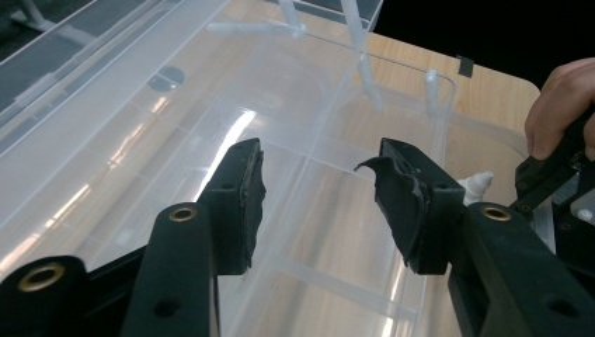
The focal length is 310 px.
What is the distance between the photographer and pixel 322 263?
302 millimetres

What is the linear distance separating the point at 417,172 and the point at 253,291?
9.38 inches

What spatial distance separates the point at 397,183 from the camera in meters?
0.093

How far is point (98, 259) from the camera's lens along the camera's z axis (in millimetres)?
288

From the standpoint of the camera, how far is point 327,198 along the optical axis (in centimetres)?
34.0

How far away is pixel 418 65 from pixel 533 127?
0.307 meters

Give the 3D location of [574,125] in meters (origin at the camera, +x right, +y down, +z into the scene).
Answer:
(0.171, -0.026, 0.186)

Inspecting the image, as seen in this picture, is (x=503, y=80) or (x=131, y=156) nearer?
(x=131, y=156)

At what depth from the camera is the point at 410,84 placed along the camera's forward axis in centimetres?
45.4

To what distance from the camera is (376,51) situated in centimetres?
49.4

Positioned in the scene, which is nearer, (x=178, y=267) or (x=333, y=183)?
(x=178, y=267)

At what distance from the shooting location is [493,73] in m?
0.480

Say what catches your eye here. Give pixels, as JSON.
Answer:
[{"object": "box", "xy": [141, 141]}]

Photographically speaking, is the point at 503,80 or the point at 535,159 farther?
the point at 503,80

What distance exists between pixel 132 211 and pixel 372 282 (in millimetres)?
255

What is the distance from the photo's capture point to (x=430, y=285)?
29.9cm

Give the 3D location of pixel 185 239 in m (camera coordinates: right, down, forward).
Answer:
(-0.024, 0.015, 0.065)

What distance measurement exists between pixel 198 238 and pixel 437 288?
0.982 feet
